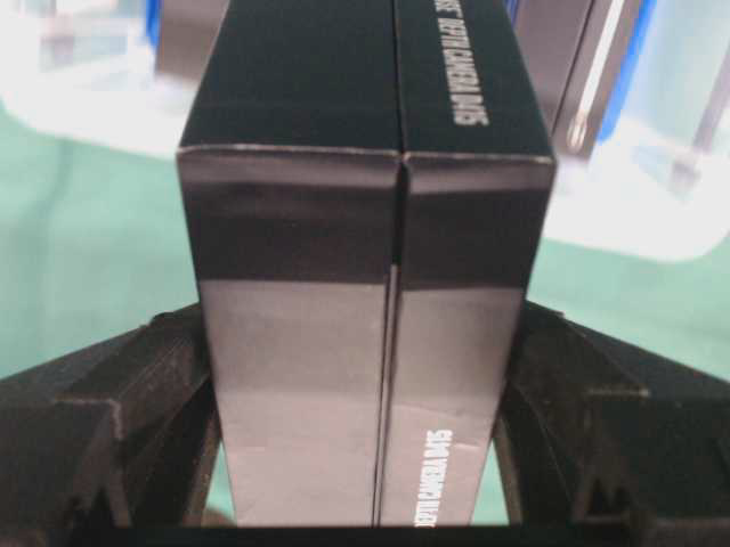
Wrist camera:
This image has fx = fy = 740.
Input: I need to know: is the black box near (359,148) nearer the camera than the spot at pixel (45,312) is?
Output: Yes.
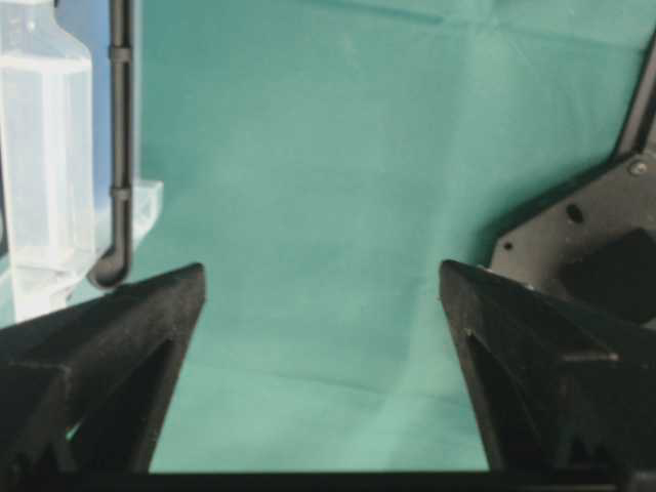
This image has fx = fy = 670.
Input: I need to know: is the spot at pixel (385,444) nearer the camera than the case near (41,154) is?
Output: No.
